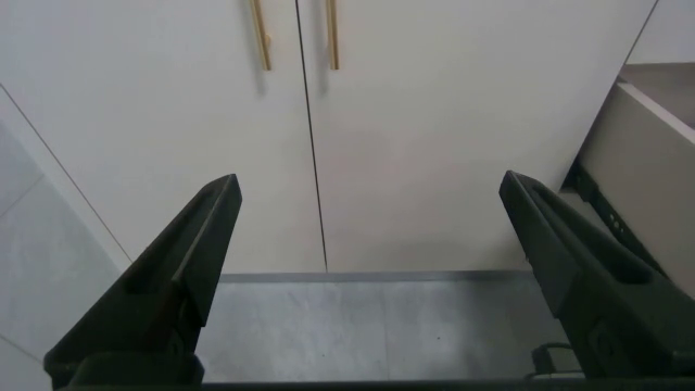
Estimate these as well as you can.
Input: How far from the cabinet doors @ <436, 129> is the point at <471, 101>?
Output: About 58 mm
Input: If I'm looking through this camera, how far away is the point at <590, 103>?
Output: About 462 mm
Input: how about the cabinet doors @ <436, 129>, is it farther than 1000 mm from the camera
(Y/N)
Output: N
Input: Find the distance between the point at <365, 80> and the camera.
Output: About 437 mm
Input: So which is further, the point at <575, 90> or the point at <345, 371>?
Output: The point at <345, 371>
Input: Give me the depth of the point at <177, 33>.
Output: About 393 mm
Input: Depth of the point at <232, 349> from the viewer?
Output: About 702 mm
Input: Checking: how far is the point at <471, 101> from my camera right now?
Output: About 458 mm
